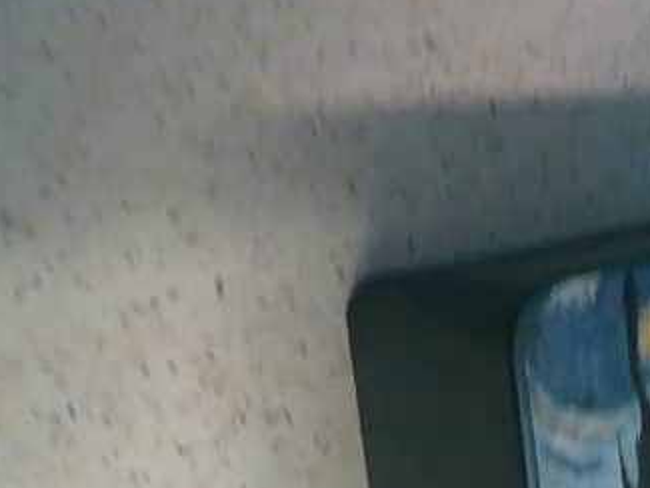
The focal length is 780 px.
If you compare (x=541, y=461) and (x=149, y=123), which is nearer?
(x=541, y=461)

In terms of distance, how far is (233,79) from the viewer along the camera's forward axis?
20.4 cm

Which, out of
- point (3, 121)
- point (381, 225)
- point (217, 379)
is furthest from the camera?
point (381, 225)

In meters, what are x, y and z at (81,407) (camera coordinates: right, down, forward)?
(-0.058, 0.038, 0.187)

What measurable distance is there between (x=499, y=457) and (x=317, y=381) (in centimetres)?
6.9

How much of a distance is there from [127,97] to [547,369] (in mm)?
117

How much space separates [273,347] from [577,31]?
0.487 ft

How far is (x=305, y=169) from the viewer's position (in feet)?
0.70

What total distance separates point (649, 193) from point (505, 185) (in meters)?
0.06

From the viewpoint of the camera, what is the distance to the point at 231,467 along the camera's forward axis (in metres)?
0.20

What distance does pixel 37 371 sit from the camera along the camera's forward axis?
183mm

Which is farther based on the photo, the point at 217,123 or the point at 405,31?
the point at 405,31

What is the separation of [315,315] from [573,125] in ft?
0.37

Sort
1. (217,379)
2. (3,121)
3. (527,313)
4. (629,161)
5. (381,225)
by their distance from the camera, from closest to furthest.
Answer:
(527,313)
(3,121)
(217,379)
(381,225)
(629,161)

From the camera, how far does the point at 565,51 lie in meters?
0.26

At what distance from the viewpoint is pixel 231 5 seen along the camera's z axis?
20.4cm

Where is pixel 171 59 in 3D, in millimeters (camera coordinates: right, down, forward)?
(-39, -47, 197)

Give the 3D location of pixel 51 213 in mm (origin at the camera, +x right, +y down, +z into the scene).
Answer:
(-64, -7, 184)

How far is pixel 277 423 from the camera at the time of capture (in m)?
0.21

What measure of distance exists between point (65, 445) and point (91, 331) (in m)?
0.03

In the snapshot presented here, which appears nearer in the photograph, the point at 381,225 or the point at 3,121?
the point at 3,121

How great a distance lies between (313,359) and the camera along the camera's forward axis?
214mm

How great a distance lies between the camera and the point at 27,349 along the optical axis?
18.2cm
